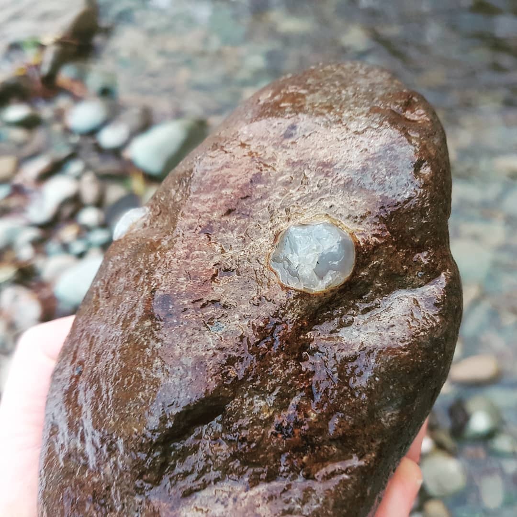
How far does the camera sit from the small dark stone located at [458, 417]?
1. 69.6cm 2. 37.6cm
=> 1. 69.6cm
